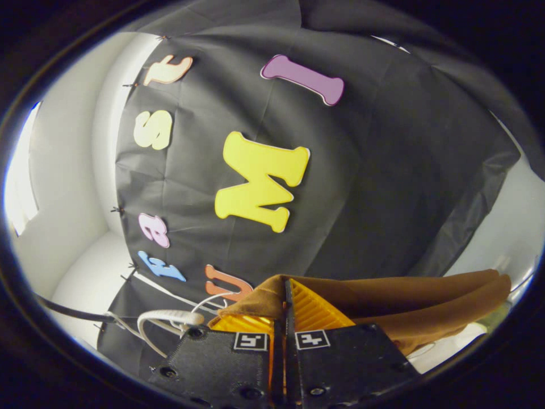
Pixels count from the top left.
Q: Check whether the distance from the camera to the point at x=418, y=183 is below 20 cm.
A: no
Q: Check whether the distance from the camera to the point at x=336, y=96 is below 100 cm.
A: yes
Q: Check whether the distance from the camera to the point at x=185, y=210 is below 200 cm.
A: yes
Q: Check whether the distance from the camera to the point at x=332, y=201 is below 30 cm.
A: no
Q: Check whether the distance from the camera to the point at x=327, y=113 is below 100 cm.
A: yes
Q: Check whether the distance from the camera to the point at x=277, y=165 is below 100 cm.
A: yes
